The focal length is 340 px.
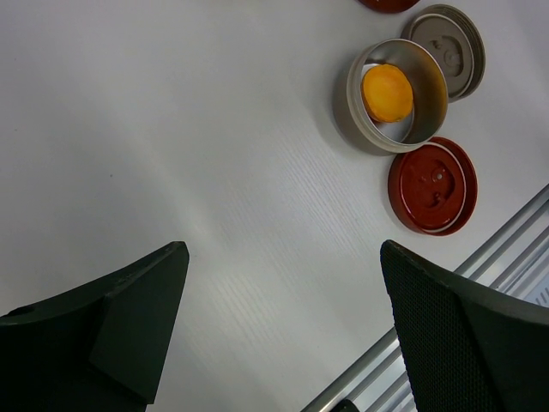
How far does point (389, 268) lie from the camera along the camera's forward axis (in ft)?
0.454

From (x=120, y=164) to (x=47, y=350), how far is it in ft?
0.862

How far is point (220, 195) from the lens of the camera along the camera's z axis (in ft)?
1.068

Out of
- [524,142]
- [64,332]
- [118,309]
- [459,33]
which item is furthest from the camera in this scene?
[524,142]

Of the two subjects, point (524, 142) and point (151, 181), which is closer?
point (151, 181)

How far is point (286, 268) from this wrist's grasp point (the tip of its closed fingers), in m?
0.200

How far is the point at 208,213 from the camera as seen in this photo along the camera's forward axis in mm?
321

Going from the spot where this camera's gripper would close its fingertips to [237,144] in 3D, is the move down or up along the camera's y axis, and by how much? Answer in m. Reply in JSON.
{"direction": "up", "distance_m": 0.081}

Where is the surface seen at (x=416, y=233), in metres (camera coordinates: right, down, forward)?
(0.163, 0.032, 0.397)

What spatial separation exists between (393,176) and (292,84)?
0.151 metres

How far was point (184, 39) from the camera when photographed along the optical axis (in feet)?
1.051

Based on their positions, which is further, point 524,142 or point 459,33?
point 524,142

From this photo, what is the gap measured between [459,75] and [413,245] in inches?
8.76

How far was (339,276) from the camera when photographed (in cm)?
36.2

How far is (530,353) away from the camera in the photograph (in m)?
0.058

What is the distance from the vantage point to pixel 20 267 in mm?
271

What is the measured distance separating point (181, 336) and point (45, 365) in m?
0.265

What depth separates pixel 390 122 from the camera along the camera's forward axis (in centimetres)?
35.7

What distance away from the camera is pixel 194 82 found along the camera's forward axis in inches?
12.68

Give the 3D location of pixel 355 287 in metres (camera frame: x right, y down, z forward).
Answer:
(0.084, 0.089, 0.368)

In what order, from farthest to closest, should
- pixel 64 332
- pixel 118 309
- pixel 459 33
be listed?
pixel 459 33
pixel 118 309
pixel 64 332

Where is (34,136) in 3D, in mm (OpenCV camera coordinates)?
(-205, -59, 279)

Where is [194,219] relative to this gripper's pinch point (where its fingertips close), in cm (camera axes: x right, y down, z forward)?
(-8.1, -0.7, 16.8)

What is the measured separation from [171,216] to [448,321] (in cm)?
26.6

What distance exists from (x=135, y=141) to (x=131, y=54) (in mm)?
80

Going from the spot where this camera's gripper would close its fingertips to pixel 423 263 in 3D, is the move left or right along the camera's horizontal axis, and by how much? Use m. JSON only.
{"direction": "right", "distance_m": 0.048}

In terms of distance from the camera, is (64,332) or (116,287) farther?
(116,287)
